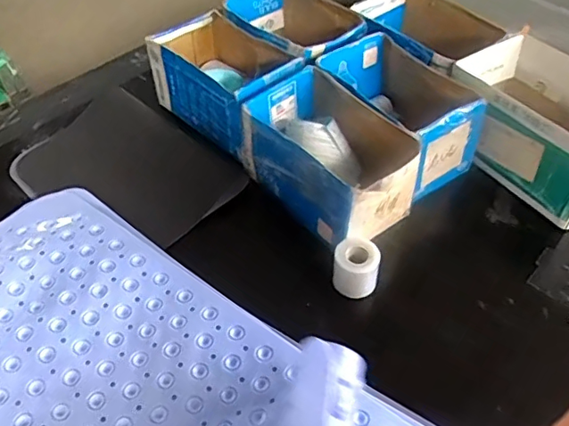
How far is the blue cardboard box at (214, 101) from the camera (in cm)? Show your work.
Edges: (146, 38), (304, 65)
Physical size ≈ 31.9 cm
Apparent size = √((304 − 146)² + (65 − 38)²) = 160 px
Focal length ≈ 520 px
Depth = focal length × physical size ÷ apparent size = 520 × 31.9 ÷ 160 = 103.7 cm
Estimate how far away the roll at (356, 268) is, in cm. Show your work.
Edges: (356, 237), (356, 299)
Physical size ≈ 9.3 cm
Apparent size = 299 − 237 = 62 px
Depth = focal length × physical size ÷ apparent size = 520 × 9.3 ÷ 62 = 78.0 cm
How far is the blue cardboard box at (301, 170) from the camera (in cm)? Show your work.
Edges: (245, 102), (405, 217)
Physical size ≈ 32.7 cm
Apparent size = √((405 − 245)² + (217 − 102)²) = 197 px
Depth = focal length × physical size ÷ apparent size = 520 × 32.7 ÷ 197 = 86.3 cm
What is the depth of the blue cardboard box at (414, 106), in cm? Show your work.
Edges: (364, 36), (462, 174)
Physical size ≈ 30.3 cm
Apparent size = √((462 − 364)² + (174 − 36)²) = 169 px
Depth = focal length × physical size ÷ apparent size = 520 × 30.3 ÷ 169 = 93.2 cm
